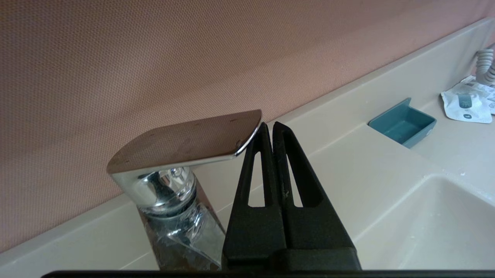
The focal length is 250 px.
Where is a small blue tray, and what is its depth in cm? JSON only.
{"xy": [402, 122], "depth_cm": 44.7}
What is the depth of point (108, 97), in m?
0.21
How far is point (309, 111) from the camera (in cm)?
32.8
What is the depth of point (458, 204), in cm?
29.6
